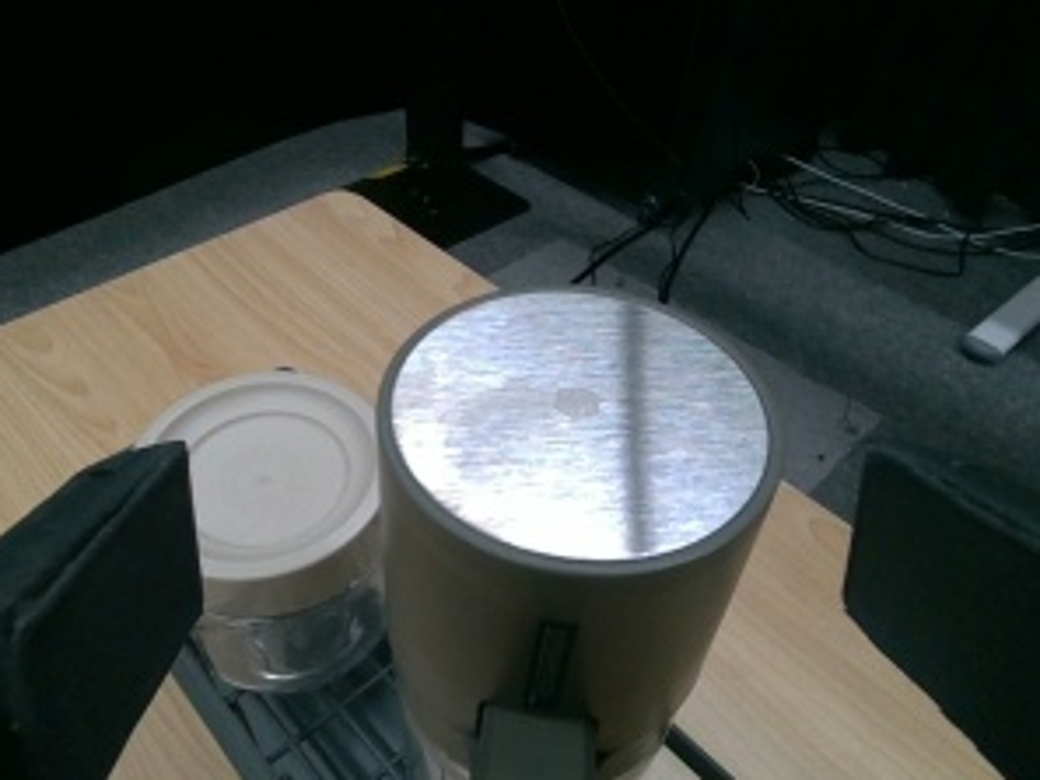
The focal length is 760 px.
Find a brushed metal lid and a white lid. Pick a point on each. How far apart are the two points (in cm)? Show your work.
Brushed metal lid: pixel (579, 428), depth ≈ 10.2 cm
White lid: pixel (274, 428), depth ≈ 23.9 cm
Gap in the image plane ≈ 7.2 cm
Depth gap = 23.9 - 10.2 = 13.7 cm
Total distance = √(gap in the image plane² + depth gap²) = √(7.2² + 13.7²) = 15.5 cm
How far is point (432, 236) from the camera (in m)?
1.553
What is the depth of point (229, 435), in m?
0.237
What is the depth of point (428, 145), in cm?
160.2
